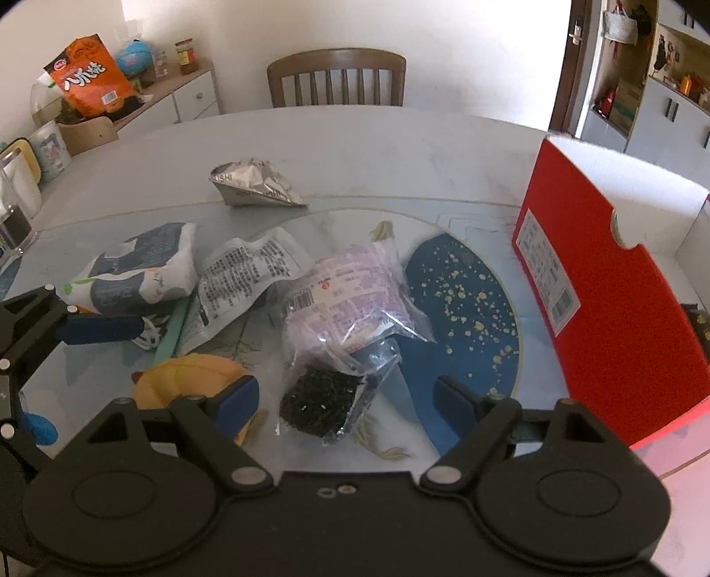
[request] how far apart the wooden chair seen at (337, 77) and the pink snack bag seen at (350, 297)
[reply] 104.1 cm
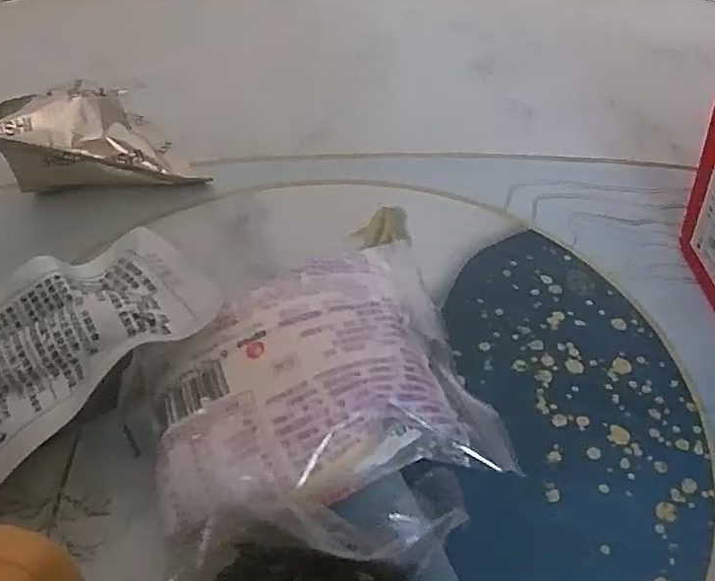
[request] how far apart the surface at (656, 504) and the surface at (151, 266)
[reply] 16.0 cm
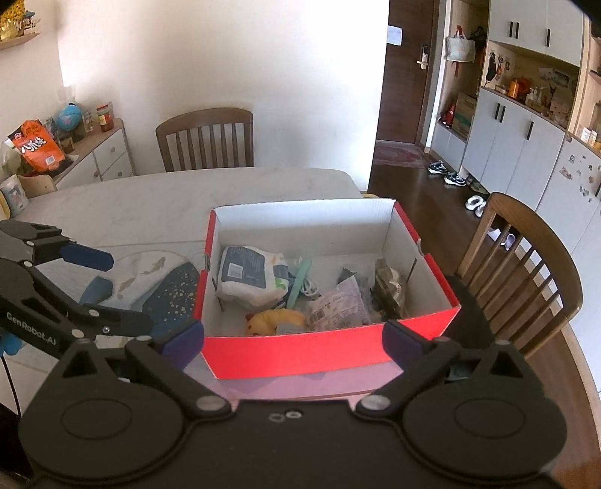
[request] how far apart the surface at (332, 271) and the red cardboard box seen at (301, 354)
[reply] 18.9 cm
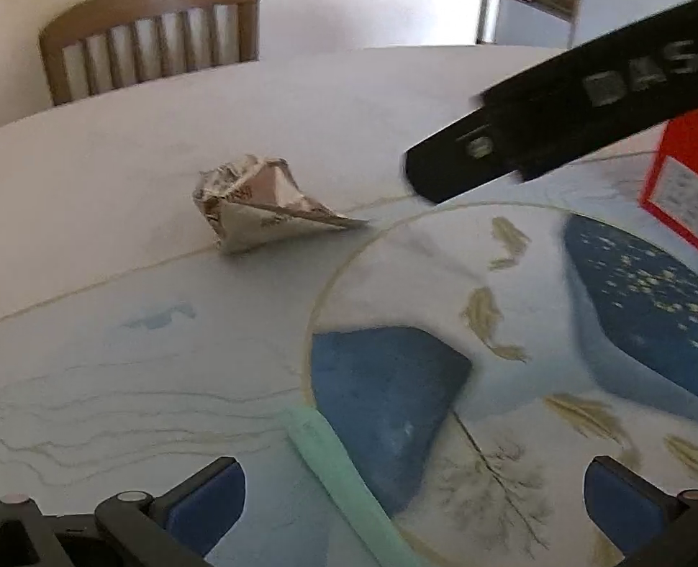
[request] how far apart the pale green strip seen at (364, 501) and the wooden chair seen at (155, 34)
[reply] 103.3 cm
